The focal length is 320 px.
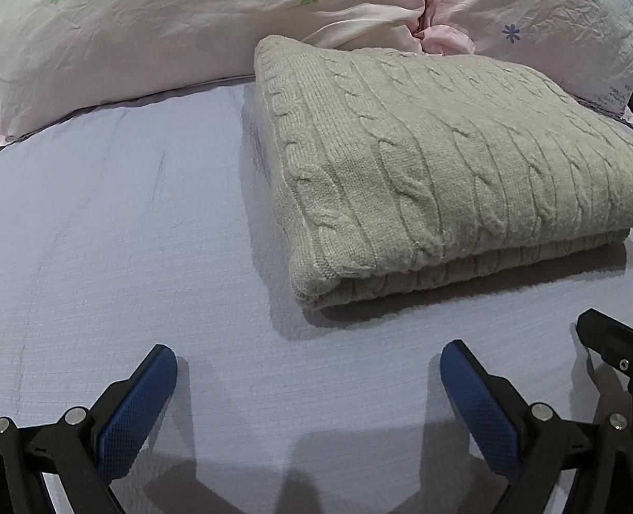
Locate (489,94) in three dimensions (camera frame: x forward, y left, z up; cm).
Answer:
(14.7, -10.0, 9.4)

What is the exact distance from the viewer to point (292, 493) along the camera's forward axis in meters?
0.085

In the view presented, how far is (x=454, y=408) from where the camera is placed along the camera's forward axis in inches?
4.05

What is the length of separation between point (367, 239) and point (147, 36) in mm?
268

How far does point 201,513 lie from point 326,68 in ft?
0.660

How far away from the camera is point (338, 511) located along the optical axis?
0.081 metres

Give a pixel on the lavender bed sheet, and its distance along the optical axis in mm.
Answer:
(103, 240), 139 mm

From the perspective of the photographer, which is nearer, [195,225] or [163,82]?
[195,225]

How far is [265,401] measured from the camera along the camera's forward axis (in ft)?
0.337

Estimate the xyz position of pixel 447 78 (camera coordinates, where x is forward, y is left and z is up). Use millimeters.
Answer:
(154, -77, 104)

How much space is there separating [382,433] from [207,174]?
6.07 inches

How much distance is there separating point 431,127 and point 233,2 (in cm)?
22.3

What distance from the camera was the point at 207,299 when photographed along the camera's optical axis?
0.124 metres

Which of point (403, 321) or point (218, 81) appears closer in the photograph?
point (403, 321)

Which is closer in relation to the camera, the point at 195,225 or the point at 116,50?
the point at 195,225

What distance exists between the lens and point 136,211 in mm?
152

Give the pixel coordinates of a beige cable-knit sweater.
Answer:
(445,164)

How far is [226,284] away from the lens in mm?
128

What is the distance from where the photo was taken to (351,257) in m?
0.097
